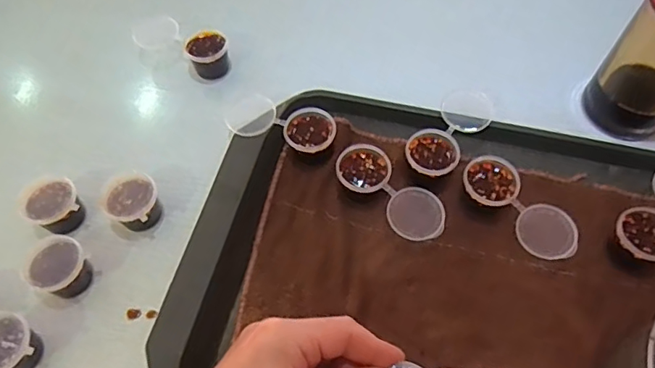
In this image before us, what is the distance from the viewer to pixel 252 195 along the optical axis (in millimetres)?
386

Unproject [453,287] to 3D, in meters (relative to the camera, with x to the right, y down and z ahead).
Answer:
(0.087, 0.071, 0.361)

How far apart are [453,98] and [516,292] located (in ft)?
0.504

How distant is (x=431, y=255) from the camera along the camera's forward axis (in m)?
0.374

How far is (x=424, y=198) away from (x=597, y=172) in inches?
5.86

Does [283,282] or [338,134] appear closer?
[283,282]

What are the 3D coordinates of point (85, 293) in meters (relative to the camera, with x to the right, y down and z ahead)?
(-0.173, 0.078, 0.372)

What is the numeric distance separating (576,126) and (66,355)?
0.423m

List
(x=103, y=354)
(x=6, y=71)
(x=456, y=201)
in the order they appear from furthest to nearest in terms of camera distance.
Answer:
(x=6, y=71) > (x=456, y=201) > (x=103, y=354)

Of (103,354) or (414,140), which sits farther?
(414,140)

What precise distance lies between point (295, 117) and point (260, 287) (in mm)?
133

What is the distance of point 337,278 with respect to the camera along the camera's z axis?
365 millimetres

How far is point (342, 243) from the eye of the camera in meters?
0.379

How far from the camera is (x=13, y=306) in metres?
0.369

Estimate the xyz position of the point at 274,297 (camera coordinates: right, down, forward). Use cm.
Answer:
(-3.7, 7.8, 36.0)

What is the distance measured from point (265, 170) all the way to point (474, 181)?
0.509 feet

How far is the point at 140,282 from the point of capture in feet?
1.230

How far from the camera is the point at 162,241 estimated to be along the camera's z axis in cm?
39.3

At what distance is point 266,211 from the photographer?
394 millimetres

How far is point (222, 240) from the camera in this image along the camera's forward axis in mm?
362

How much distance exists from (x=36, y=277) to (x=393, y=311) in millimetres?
245

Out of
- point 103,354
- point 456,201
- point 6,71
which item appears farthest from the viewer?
point 6,71

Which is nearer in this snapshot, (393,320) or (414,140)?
(393,320)
